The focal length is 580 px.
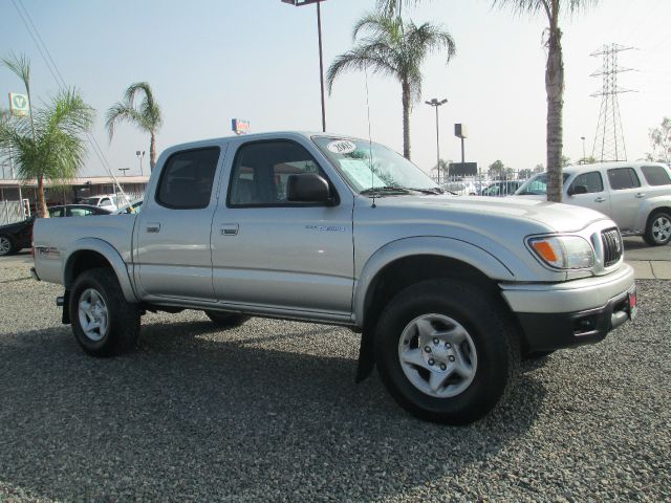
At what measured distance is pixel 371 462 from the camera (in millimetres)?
3070

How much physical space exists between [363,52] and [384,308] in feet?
56.3

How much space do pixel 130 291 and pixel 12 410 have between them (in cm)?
141

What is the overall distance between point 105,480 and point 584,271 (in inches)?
112

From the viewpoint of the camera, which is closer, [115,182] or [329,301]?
[329,301]

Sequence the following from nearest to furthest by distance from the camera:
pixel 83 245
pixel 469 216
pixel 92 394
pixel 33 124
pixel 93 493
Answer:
pixel 93 493
pixel 469 216
pixel 92 394
pixel 83 245
pixel 33 124

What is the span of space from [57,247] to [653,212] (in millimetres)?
11283

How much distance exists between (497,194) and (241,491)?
19.6 meters

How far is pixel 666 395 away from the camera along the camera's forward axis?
12.7 ft

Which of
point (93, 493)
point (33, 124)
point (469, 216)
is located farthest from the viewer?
point (33, 124)

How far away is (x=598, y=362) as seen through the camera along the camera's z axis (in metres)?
4.70

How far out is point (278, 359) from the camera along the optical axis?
16.9 feet

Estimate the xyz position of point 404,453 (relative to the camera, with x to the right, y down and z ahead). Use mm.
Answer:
(377, 1108, 3174)

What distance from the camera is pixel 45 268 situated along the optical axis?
5891mm

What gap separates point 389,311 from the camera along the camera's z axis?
364cm

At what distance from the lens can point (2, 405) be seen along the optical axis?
13.6 ft

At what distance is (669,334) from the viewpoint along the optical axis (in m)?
5.43

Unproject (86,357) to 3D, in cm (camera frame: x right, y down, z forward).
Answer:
(-234, 100, 543)

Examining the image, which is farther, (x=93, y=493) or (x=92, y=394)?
(x=92, y=394)

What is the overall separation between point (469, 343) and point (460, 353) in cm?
10

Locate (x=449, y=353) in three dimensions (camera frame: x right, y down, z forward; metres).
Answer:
(0.69, 0.62, 3.51)

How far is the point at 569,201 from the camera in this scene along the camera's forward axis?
38.9ft

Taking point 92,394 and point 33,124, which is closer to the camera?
point 92,394
